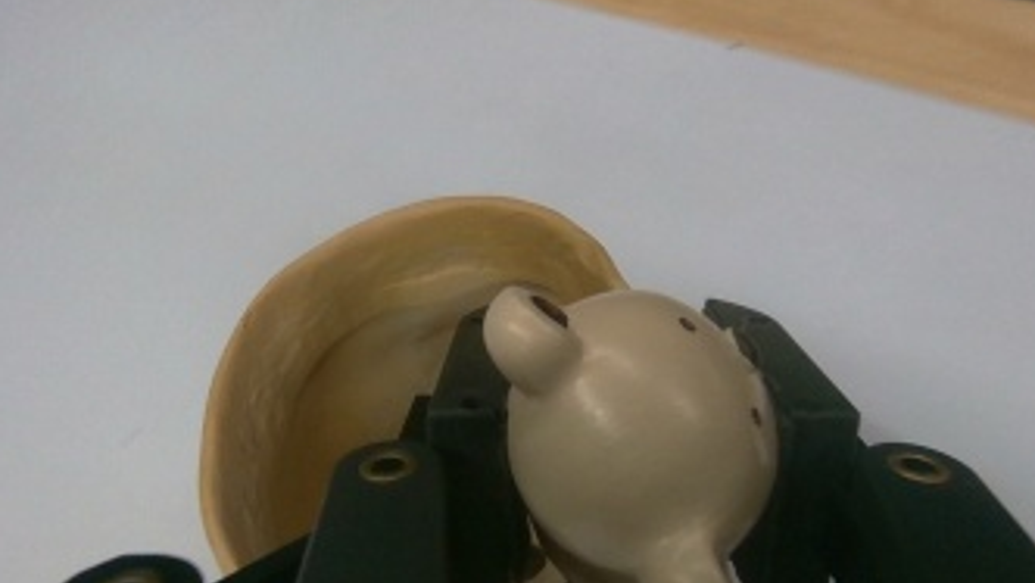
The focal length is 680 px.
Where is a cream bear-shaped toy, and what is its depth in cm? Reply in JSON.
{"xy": [643, 444], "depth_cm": 7.1}
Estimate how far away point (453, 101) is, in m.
0.254
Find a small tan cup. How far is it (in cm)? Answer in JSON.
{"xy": [332, 360], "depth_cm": 10.1}
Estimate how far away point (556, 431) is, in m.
0.074
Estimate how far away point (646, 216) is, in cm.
21.2
